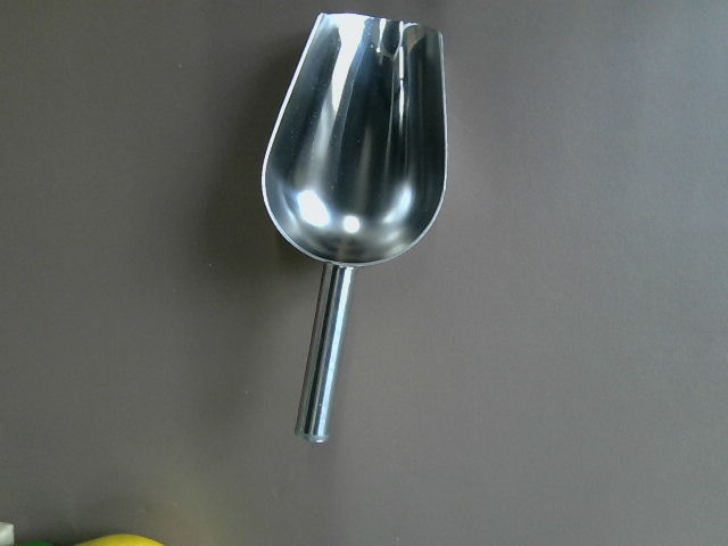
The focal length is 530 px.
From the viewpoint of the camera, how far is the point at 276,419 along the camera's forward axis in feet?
1.091

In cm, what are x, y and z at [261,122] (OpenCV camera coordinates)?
(-6.2, -8.9, 31.4)

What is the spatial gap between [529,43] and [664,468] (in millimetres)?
268

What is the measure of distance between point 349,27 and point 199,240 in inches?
6.01

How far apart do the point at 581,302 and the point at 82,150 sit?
0.317 meters

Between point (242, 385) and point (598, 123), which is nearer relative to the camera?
point (598, 123)

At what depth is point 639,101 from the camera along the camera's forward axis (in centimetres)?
30.1

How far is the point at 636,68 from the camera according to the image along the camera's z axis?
0.300m

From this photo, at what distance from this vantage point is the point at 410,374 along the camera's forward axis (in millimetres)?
325

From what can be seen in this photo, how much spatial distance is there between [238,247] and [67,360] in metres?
0.134

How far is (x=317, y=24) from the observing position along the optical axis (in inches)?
11.09

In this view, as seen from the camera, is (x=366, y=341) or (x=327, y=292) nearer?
(x=327, y=292)

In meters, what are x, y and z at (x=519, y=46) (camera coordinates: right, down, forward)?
(0.088, -0.129, 0.302)

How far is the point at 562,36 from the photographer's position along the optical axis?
30.0 cm

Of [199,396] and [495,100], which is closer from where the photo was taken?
[495,100]

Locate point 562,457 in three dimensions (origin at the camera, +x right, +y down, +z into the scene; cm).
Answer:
(12.2, 11.6, 32.6)

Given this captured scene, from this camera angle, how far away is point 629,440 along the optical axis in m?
0.322

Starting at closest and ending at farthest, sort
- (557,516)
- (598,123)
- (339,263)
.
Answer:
(339,263)
(598,123)
(557,516)

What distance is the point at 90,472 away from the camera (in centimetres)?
34.3

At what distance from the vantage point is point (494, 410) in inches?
12.79

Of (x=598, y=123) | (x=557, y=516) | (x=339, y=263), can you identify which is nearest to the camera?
(x=339, y=263)

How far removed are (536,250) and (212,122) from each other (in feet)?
0.685

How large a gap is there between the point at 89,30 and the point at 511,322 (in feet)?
1.012
